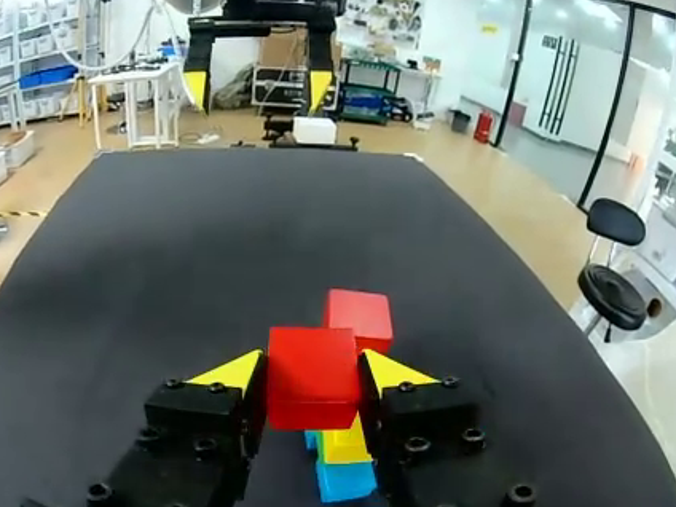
With the spot at (x=279, y=203) set to zero depth, the spot at (x=466, y=152) sits at 121.9 in.
Judging by eye, the spot at (x=367, y=254) is 15.8 in from the camera.
Judging by eye, the spot at (x=428, y=139) is 144.9 in from the camera.
The depth of the spot at (x=560, y=37) is 105.9 in.
The spot at (x=499, y=415) sits 9.5 in from the camera.
